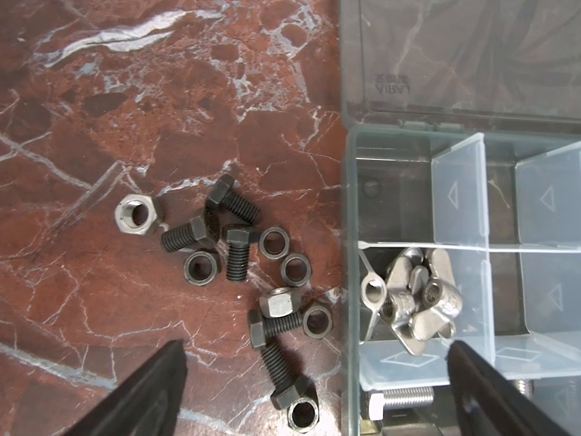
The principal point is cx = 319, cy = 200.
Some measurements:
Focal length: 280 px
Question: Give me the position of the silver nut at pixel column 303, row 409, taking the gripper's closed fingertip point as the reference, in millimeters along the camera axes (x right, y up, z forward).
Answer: [-10, -78, 89]

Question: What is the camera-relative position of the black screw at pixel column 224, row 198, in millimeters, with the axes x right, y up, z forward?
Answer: [-61, 2, 178]

